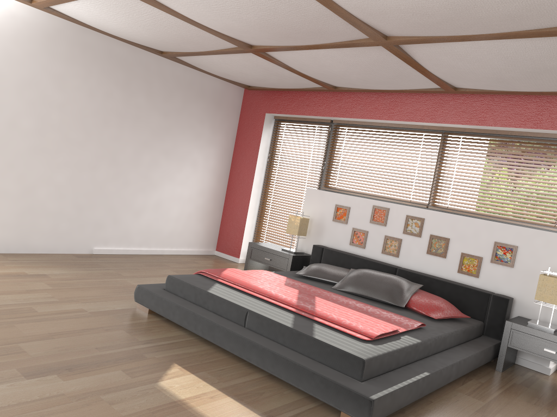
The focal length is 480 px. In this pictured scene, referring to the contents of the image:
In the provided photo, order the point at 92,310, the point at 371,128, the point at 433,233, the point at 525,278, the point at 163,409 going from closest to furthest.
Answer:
the point at 163,409 < the point at 92,310 < the point at 525,278 < the point at 433,233 < the point at 371,128

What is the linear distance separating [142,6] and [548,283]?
3.92 meters

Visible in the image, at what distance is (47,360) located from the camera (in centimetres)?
266

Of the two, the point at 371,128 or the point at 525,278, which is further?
the point at 371,128

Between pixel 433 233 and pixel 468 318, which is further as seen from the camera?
pixel 433 233

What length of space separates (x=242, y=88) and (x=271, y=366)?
481cm

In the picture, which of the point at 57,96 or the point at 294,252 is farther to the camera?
the point at 294,252

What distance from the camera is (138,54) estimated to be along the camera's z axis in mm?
5571

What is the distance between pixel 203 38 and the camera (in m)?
4.37

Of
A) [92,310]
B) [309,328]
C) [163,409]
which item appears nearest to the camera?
[163,409]

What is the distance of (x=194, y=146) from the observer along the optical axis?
6402 millimetres

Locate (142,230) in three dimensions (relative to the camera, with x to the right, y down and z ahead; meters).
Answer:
(-1.70, 0.28, 6.03)

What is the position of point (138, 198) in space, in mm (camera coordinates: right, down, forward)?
(-1713, -116, 5900)

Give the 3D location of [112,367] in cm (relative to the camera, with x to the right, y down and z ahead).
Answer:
(-93, 90, 271)

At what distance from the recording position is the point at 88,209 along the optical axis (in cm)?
544

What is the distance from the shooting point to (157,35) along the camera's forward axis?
173 inches

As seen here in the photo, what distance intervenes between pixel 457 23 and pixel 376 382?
85.6 inches

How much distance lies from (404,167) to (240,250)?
2.56 metres

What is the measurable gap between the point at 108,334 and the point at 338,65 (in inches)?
116

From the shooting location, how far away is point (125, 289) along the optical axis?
171 inches

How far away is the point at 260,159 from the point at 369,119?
5.76 ft

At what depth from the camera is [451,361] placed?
3.34 meters

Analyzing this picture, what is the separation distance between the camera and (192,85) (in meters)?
6.21
